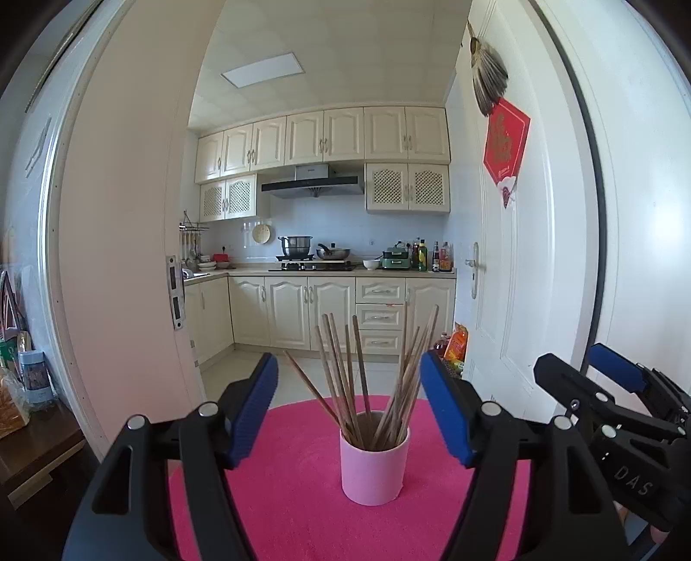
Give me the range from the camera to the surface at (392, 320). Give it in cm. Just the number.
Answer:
219.5
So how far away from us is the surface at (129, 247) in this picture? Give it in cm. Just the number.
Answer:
31.2
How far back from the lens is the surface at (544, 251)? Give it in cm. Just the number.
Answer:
50.9
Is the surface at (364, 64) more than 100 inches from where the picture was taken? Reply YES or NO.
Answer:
NO
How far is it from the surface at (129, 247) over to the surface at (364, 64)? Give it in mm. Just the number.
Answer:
1970
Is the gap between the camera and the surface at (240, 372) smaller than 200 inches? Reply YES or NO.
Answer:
YES
